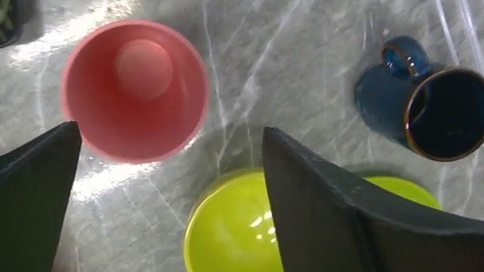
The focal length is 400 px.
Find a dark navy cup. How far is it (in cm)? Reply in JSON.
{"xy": [434, 109], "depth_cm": 30.3}
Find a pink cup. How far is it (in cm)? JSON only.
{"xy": [134, 80], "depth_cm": 31.1}
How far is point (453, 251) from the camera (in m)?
0.046
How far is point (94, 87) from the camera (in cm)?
25.4
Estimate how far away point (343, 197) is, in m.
0.081
